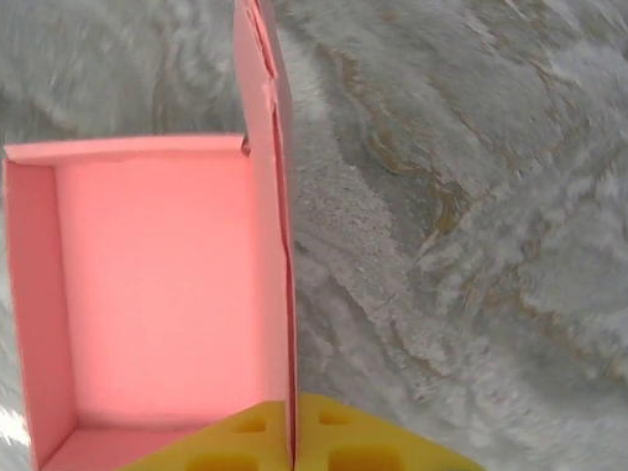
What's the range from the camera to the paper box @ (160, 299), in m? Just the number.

0.244

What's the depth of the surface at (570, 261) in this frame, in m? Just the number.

0.273

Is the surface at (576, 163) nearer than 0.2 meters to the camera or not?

no

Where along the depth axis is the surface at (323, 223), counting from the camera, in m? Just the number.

0.274

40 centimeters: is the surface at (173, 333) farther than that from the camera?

no

